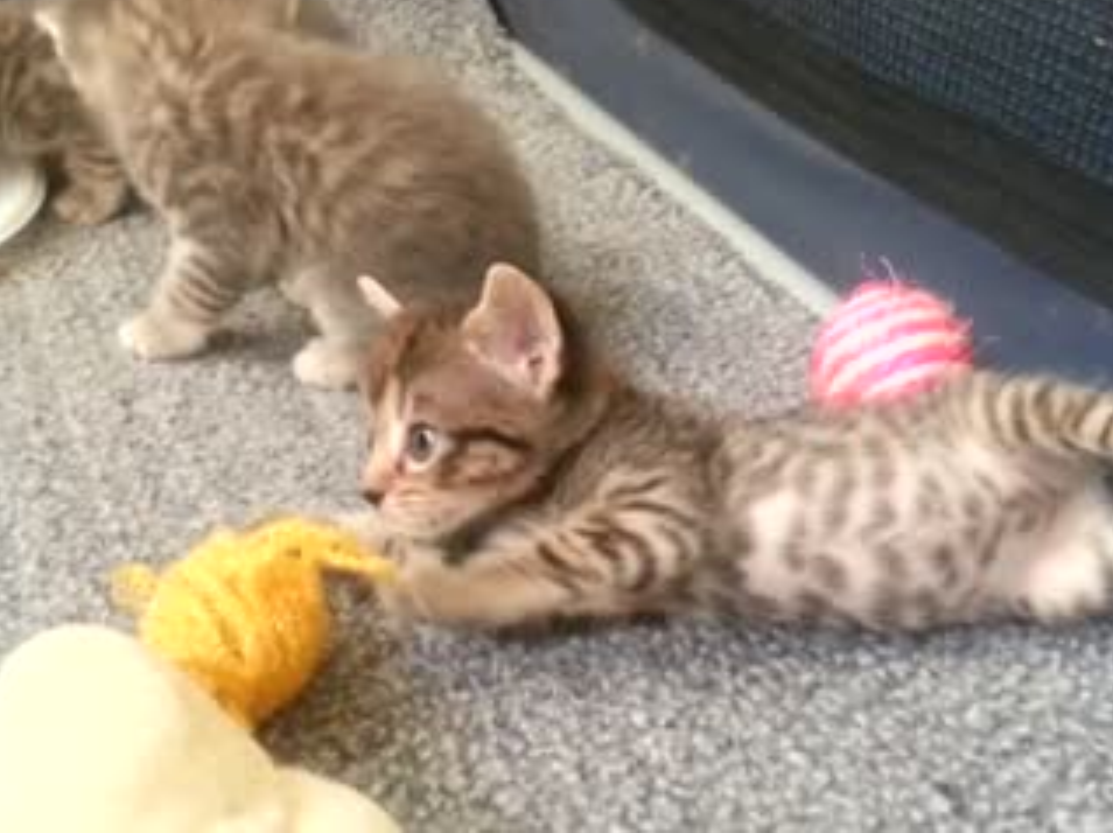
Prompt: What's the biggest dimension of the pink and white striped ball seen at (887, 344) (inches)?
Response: about 1.8 in

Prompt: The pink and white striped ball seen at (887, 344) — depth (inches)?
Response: about 28.1 in

